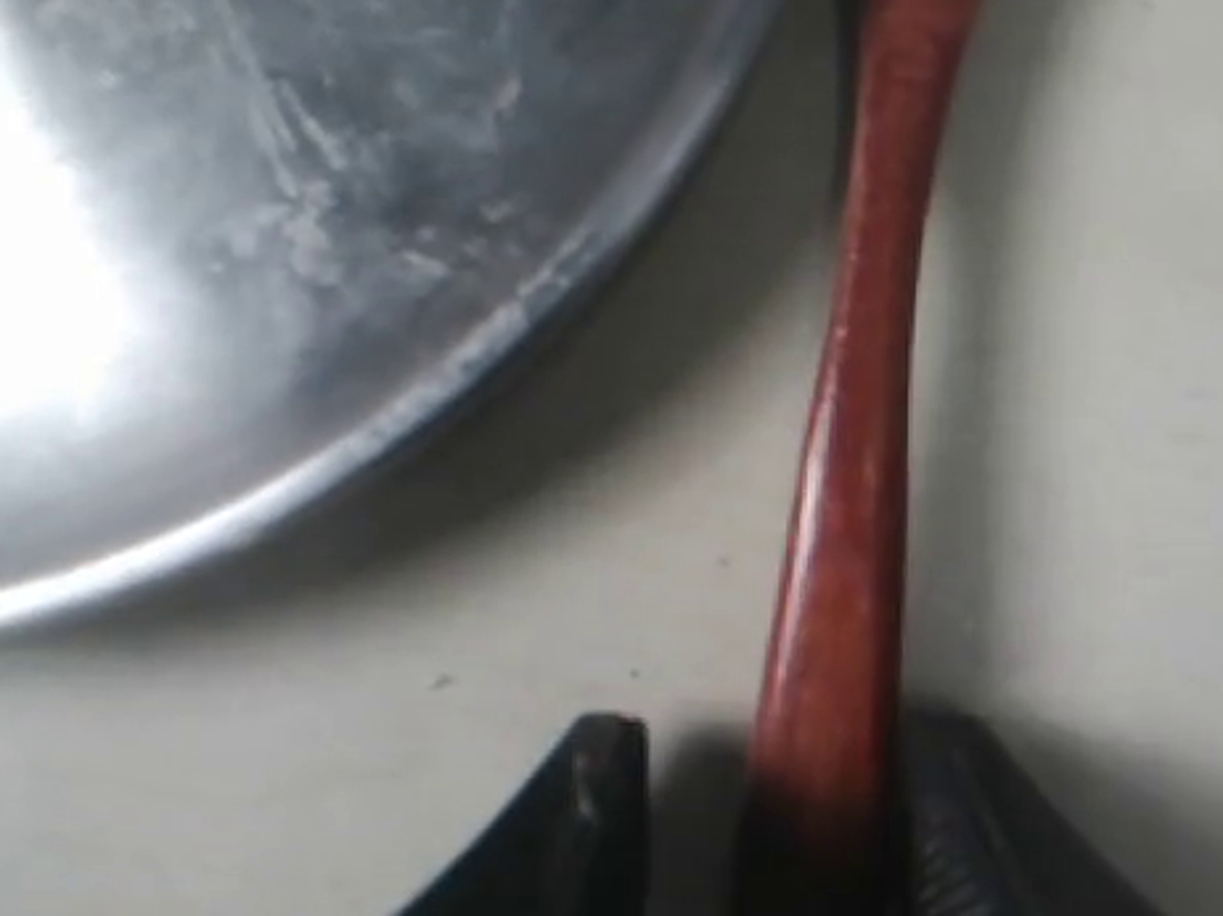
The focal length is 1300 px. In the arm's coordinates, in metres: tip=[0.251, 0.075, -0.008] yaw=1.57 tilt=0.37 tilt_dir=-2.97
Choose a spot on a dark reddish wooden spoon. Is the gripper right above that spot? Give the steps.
Dark reddish wooden spoon: pixel (808, 909)
Where the gripper would land: (784, 806)
Error right in the picture ≈ 0.002 m
Error up in the picture ≈ -0.008 m
Picture right, in the arm's axes = (cos(yaw), sin(yaw)) = (cos(1.57), sin(1.57)) = (0.001, 1.000)
Picture up, in the arm's axes = (-sin(yaw), cos(yaw)) = (-1.000, 0.001)
Move = error right × picture right + error up × picture up = 0.002 × (0.001, 1.000) + (-0.008) × (-1.000, 0.001) = (0.008, 0.002) m
Target = tip + move = (0.251, 0.075) + (0.008, 0.002) = (0.259, 0.077) m
Length of the move = √(0.008² + 0.002²) = 0.008 m
Lined up (within 0.02 m)? 0.008 < 0.02, so yes
